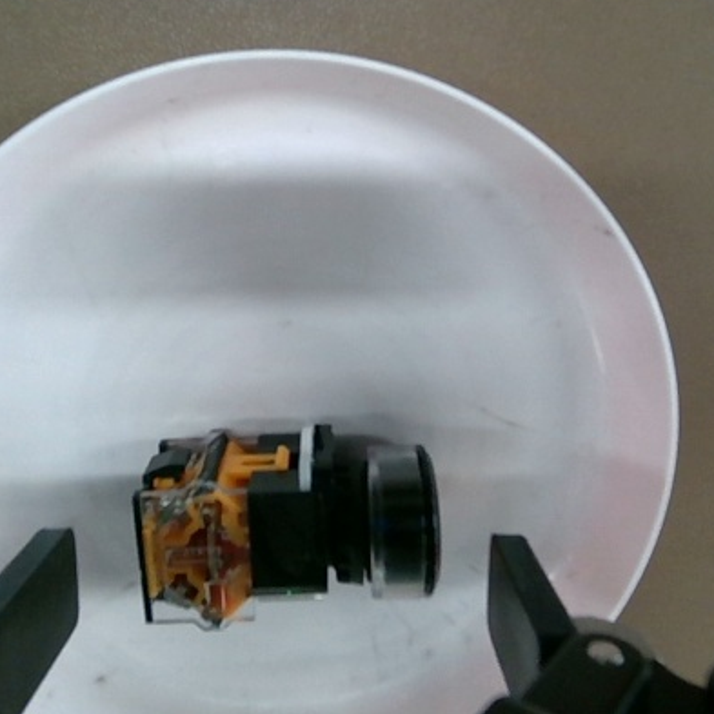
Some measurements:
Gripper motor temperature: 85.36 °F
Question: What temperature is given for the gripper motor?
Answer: 85.36 °F

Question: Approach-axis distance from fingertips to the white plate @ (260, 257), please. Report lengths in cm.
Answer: Around 1.0 centimetres to go.

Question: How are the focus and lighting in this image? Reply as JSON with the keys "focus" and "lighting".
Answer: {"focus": "slightly soft", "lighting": "bright enough to see clearly, with soft reflections and shadows on the plate"}

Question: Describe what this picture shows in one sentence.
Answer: A black and orange electrical component with a clear cover and a round, silver-banded end lies on a white plate, with dark gripper fingers on either side.

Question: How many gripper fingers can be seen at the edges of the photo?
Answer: Two gripper fingers

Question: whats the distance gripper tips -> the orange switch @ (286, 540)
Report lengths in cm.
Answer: Approximately 1.2 centimetres.

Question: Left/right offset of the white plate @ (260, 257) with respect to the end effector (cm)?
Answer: That's 0.7 centimetres left.

